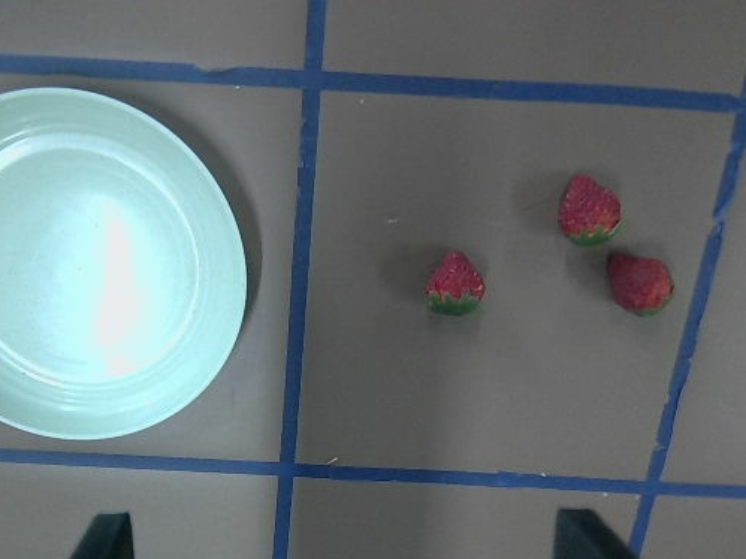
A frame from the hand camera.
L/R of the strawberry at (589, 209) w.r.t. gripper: right
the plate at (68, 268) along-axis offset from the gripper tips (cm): 26
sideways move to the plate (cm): left: 15
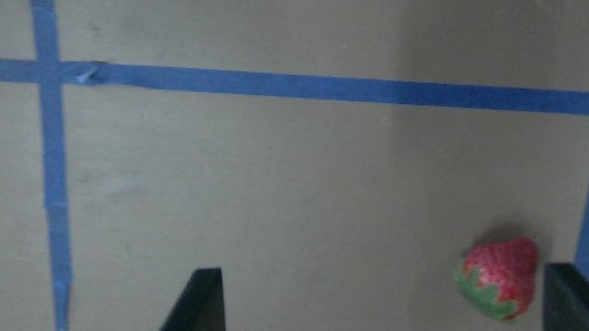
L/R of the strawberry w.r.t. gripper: right
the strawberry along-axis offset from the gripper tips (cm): 5
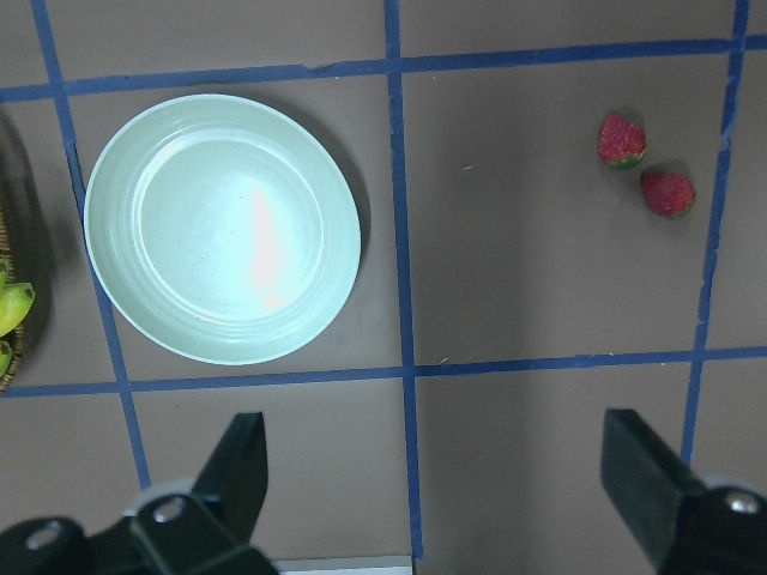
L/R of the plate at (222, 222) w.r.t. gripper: left
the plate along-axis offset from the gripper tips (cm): 27
